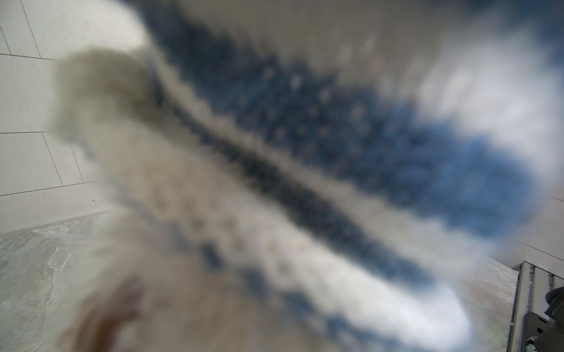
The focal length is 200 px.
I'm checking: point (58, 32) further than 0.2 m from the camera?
Yes
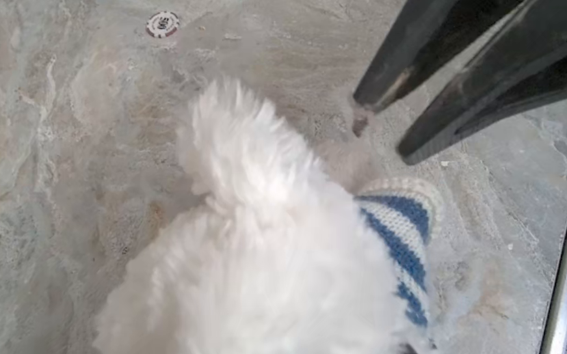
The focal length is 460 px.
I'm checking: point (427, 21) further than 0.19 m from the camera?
No
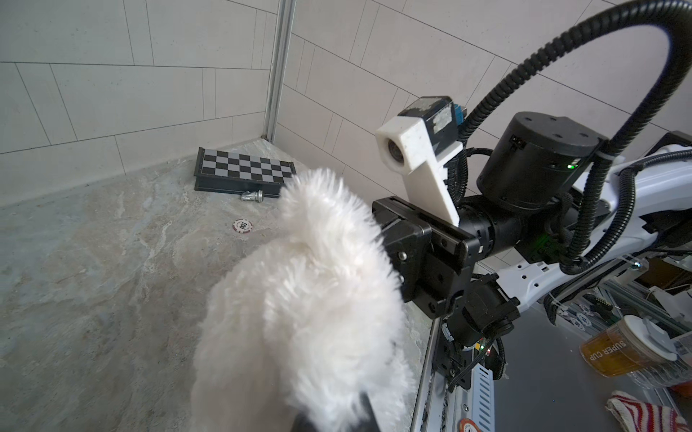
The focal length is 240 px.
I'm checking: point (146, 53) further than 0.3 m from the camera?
Yes
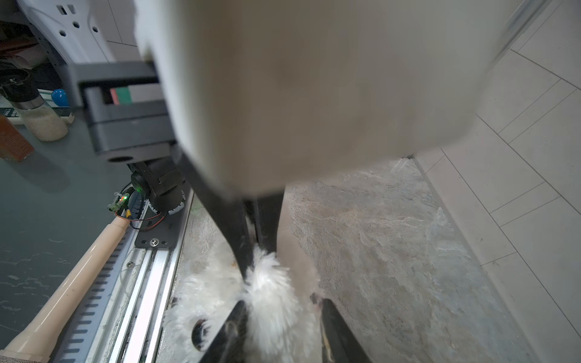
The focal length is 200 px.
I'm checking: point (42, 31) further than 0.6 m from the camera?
No
